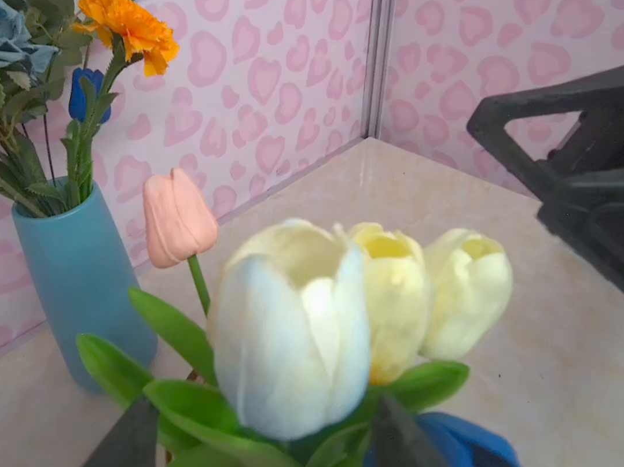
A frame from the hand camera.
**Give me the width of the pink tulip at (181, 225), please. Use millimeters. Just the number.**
29

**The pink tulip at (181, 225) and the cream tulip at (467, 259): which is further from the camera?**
pink tulip

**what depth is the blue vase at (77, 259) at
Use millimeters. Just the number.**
341

